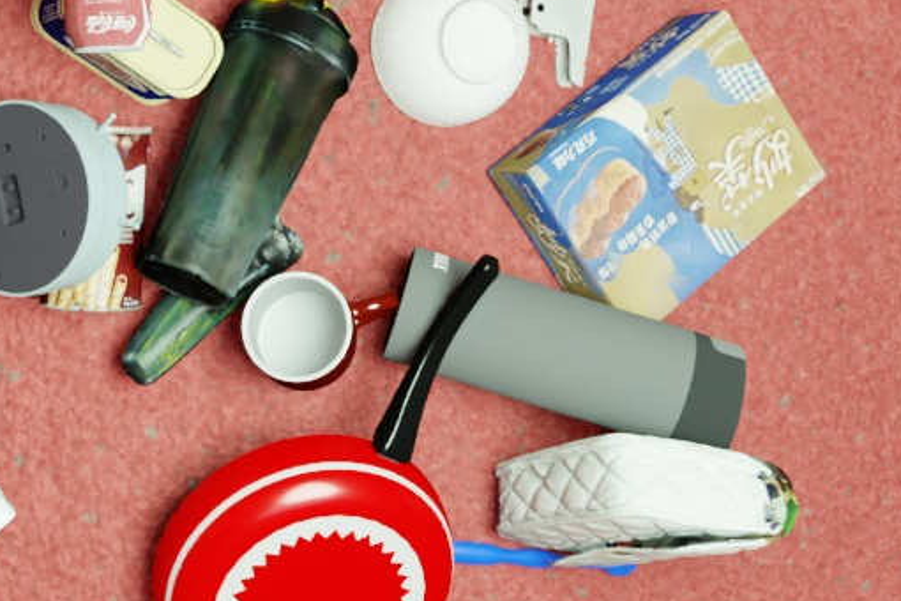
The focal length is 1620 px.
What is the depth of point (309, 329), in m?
1.062
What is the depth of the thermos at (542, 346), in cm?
112.9
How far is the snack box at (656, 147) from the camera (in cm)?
120.3
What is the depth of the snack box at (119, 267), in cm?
107.4
